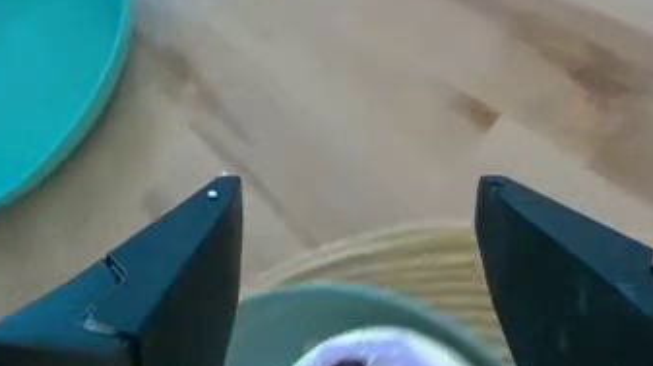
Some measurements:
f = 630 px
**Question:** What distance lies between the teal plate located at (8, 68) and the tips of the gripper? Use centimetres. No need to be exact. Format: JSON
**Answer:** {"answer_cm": 35}

